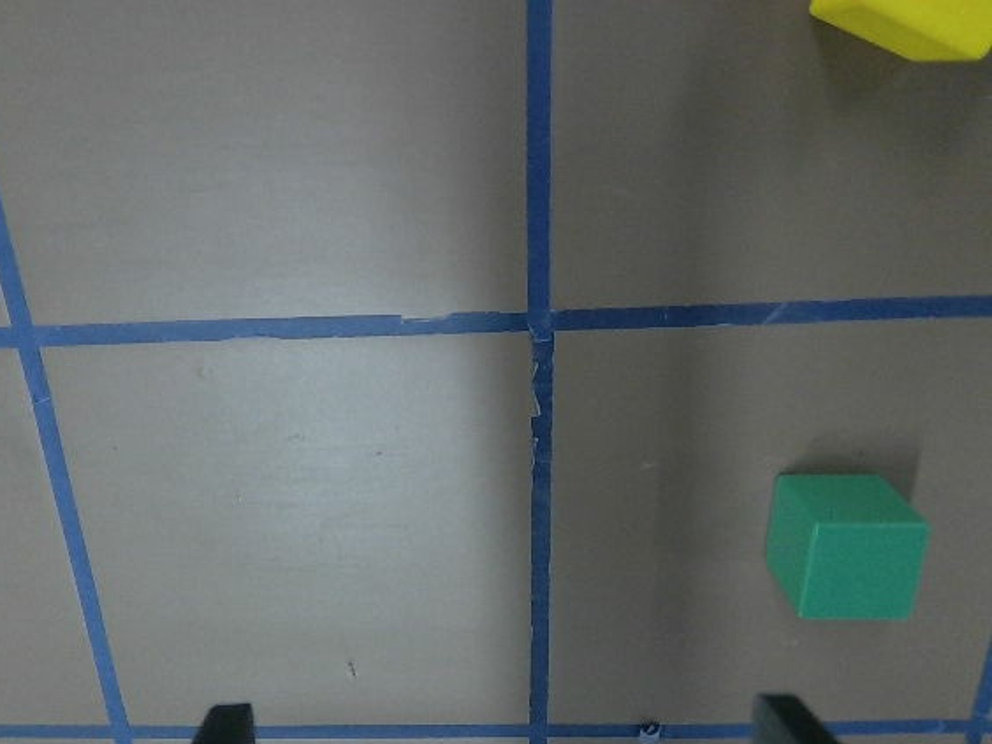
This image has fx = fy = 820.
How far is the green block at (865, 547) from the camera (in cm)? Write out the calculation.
Actual size ≈ 6.8 cm
Edges: (767, 547), (926, 547)
Size in the image = 926 − 767 = 159 px
Depth = focal length × actual size / size in the image = 820 × 6.8 / 159 = 35.1 cm
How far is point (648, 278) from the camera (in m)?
0.36
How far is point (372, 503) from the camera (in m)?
0.41
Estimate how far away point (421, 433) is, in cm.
39.3
